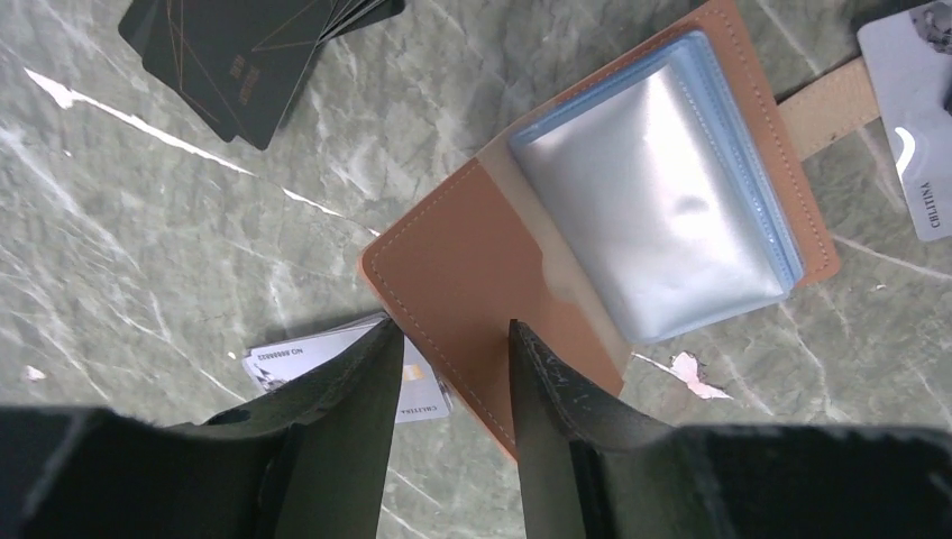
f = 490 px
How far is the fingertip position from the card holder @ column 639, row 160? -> 8.1 centimetres.
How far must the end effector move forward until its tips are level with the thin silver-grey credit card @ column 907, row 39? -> 6.7 centimetres.
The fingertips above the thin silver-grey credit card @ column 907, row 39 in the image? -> No.
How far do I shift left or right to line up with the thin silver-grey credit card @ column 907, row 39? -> 13.7 centimetres right.
